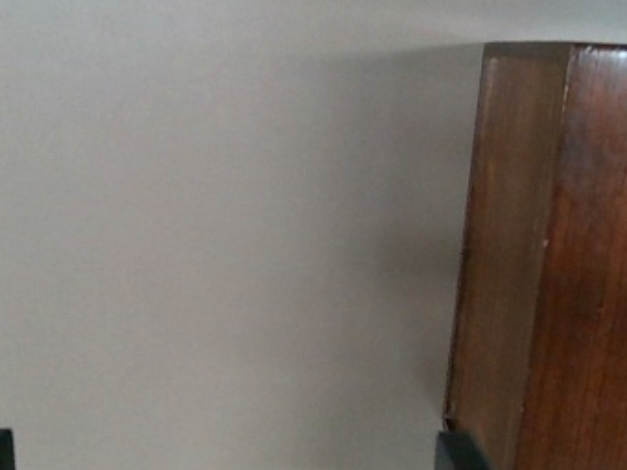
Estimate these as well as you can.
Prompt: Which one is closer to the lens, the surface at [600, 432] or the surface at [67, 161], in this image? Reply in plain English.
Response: The nearer to the camera, of the surface at [600, 432] and the surface at [67, 161], is the surface at [600, 432].

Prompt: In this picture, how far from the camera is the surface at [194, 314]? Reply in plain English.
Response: Measured from the camera, the surface at [194, 314] is 0.657m away.

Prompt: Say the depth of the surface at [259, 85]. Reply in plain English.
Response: From the viewpoint of this photo, the surface at [259, 85] is 0.605m away.

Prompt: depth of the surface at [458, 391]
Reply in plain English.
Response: The z-distance from the camera to the surface at [458, 391] is 0.625m.

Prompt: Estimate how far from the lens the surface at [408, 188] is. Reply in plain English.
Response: The surface at [408, 188] appears at a camera distance of 0.625m.

